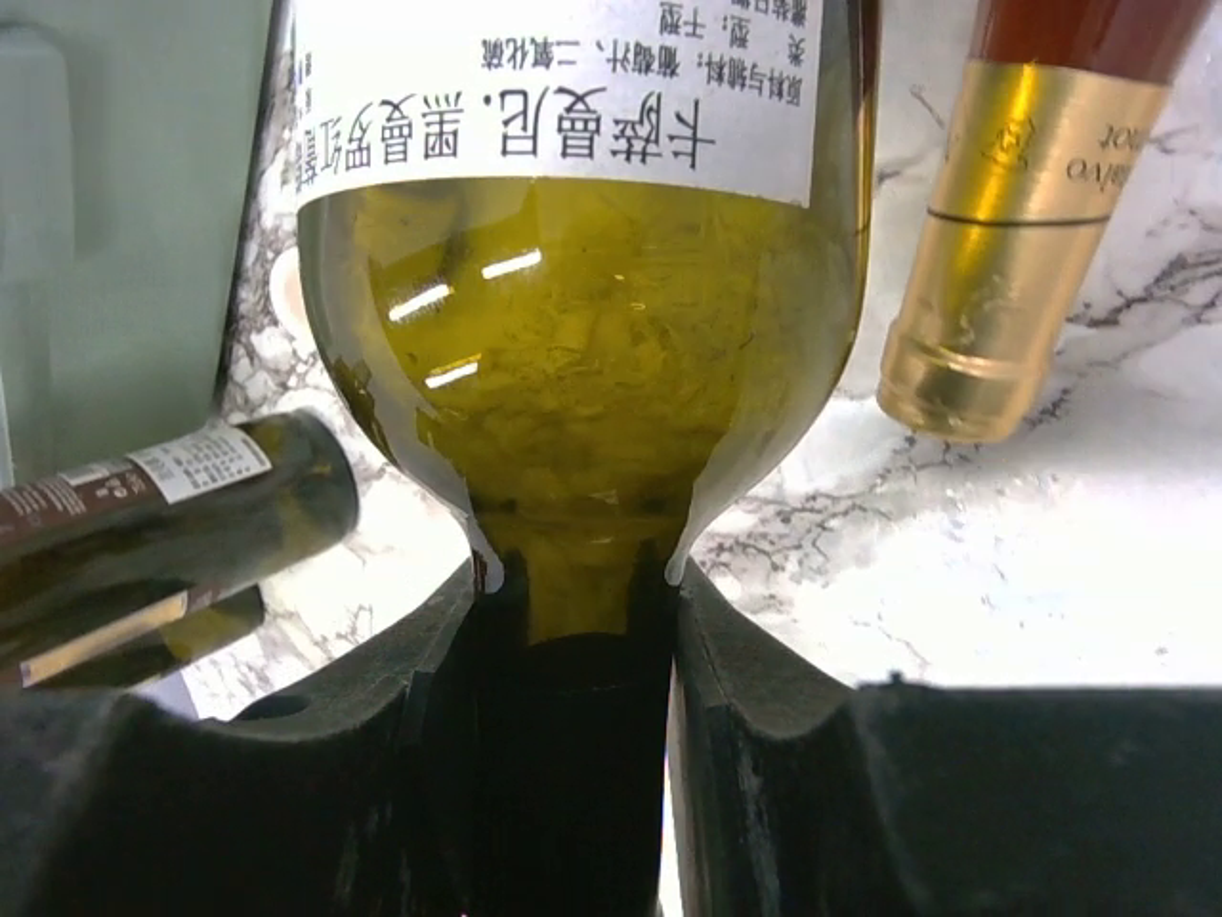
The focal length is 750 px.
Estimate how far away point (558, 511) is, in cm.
8.6
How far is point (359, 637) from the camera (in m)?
0.418
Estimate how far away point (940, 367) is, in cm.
13.5
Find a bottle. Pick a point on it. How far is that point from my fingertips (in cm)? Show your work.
Where the fingertips would meet: at (587, 562), depth ≈ 14.9 cm
Bottle: at (1066, 77), depth ≈ 10.7 cm
Forward = object depth − fingertip depth = 10.7 − 14.9 = -4.2 cm
Right of the fingertips ≈ 7.1 cm
Down from the fingertips ≈ -7.5 cm
Total distance = √(forward² + right² + down²) = √((-4.2)² + 7.1² + (-7.5)²) = 11.1 cm
